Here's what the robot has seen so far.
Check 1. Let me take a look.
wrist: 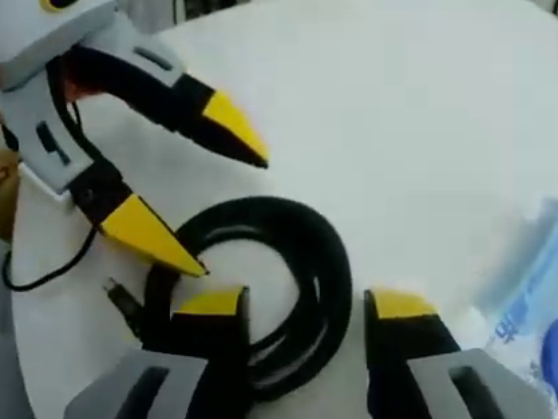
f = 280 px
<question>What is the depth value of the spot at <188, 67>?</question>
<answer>Maybe 26.1cm.</answer>
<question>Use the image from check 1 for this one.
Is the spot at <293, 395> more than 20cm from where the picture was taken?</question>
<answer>no</answer>
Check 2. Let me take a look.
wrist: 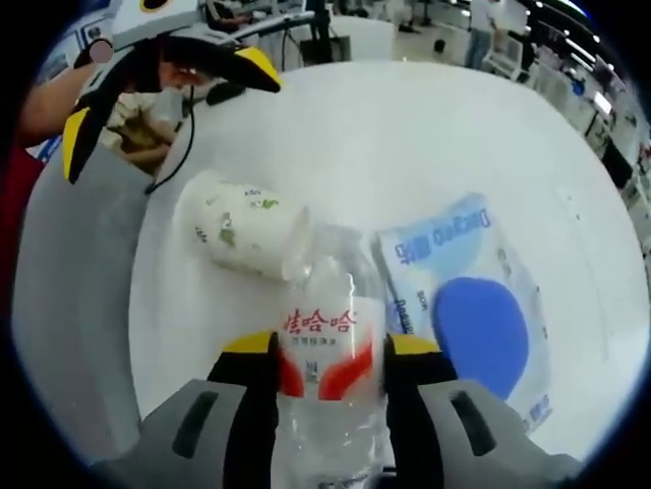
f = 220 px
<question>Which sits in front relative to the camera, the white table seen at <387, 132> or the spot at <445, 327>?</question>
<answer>The spot at <445, 327>.</answer>
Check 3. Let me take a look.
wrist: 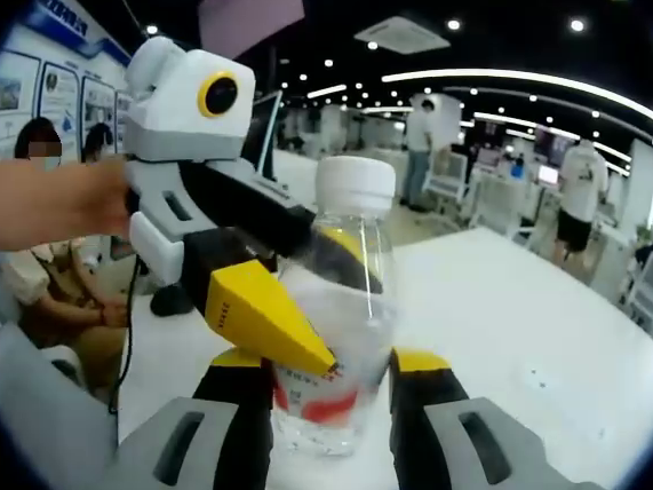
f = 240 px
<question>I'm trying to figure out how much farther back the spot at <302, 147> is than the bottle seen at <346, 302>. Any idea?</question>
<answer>Depth difference is 498.3cm.</answer>
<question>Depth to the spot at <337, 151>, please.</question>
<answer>It's roughly 519.9cm from the lens.</answer>
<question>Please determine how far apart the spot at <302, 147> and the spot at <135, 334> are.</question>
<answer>That's roughly 530.3cm.</answer>
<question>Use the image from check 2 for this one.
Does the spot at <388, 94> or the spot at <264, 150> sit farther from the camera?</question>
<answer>The spot at <388, 94> sits farther back.</answer>
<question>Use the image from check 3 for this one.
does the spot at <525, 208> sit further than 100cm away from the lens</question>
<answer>yes</answer>
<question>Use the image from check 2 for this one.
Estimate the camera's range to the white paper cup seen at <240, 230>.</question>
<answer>It's roughly 11.7cm from the lens.</answer>
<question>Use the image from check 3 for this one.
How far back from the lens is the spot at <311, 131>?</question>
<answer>Its depth is about 498.4cm.</answer>
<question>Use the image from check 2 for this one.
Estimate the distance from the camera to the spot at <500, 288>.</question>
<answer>Looks like 12.2cm.</answer>
